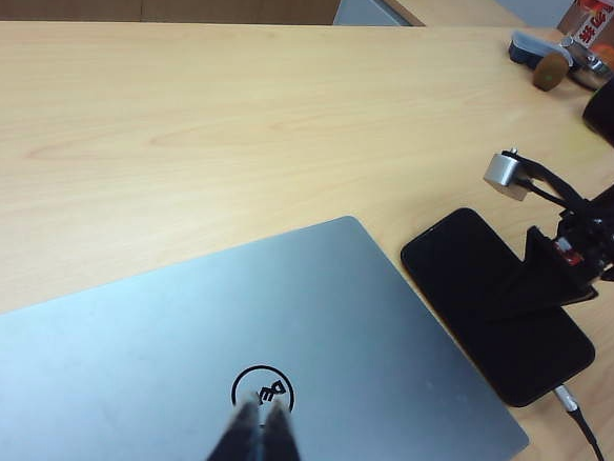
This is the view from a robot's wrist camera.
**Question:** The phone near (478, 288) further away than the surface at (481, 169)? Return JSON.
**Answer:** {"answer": false}

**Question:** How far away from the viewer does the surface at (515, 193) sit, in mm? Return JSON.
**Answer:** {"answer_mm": 406}

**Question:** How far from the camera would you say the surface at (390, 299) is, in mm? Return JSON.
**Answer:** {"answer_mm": 386}

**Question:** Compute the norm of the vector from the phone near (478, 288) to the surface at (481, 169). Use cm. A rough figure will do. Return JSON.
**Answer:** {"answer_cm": 23}

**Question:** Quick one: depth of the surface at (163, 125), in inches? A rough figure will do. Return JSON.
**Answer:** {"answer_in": 19}

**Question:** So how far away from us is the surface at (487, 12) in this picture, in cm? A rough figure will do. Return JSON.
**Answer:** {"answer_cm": 157}

